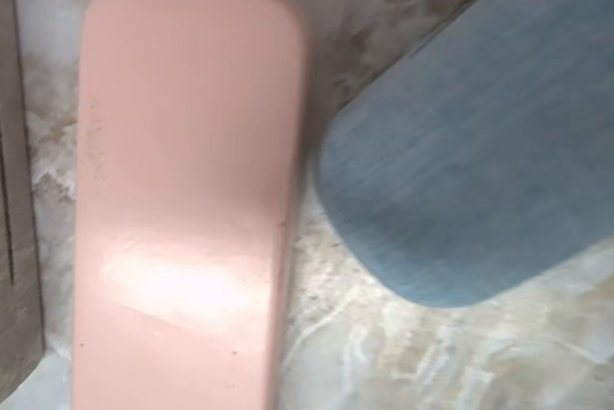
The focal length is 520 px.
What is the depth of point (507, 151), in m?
0.122
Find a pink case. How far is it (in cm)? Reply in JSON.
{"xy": [193, 53], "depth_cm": 14.6}
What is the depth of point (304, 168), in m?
0.172
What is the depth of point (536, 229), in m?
0.125
